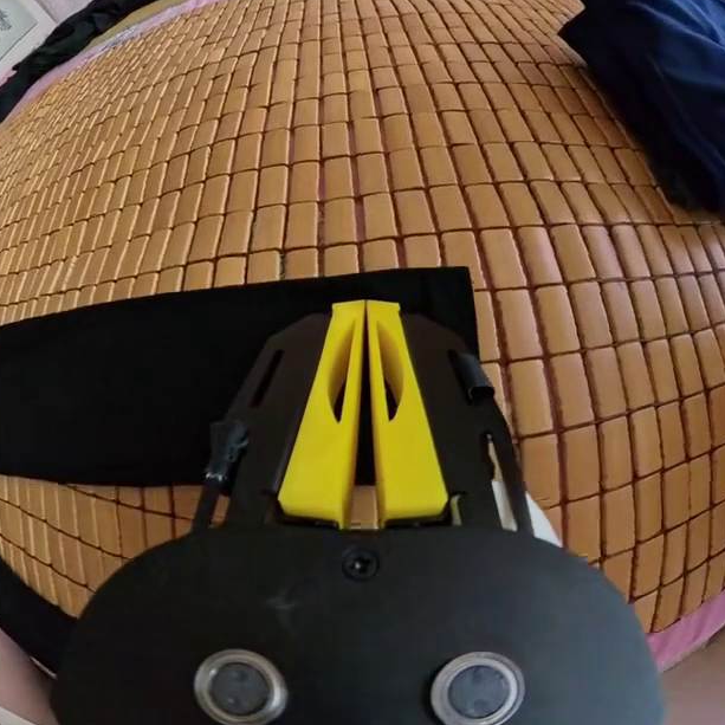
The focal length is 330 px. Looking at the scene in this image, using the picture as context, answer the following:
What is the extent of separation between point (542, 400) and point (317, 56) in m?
0.353

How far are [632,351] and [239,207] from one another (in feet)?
0.876

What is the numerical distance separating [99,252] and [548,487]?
0.354 m

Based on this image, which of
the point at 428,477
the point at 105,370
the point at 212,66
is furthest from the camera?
the point at 212,66

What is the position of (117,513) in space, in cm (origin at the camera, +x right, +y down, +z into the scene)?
(-15.4, 10.4, 17.0)

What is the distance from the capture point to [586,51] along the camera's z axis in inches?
6.41

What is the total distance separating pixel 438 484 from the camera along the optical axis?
6.6 cm

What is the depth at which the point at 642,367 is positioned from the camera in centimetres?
15.3

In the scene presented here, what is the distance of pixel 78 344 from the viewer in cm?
19.1

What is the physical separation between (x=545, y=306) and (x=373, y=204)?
121 millimetres

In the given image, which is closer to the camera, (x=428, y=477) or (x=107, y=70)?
(x=428, y=477)

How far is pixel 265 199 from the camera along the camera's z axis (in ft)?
0.658

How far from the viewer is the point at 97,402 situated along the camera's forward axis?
0.182 m

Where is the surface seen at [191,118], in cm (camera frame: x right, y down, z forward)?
(-16.6, -22.1, 23.1)

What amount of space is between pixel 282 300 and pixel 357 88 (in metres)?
0.200

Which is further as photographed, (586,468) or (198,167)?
(198,167)

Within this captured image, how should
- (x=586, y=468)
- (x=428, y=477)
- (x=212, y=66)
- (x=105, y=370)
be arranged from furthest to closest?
(x=212, y=66) → (x=105, y=370) → (x=586, y=468) → (x=428, y=477)

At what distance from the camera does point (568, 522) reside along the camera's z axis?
14.6cm

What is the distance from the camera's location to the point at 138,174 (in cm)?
22.7

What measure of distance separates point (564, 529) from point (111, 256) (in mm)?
355

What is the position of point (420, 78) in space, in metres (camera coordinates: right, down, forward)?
(0.050, -0.236, 0.210)

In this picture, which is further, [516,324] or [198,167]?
[198,167]

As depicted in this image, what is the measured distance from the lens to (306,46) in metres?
0.237
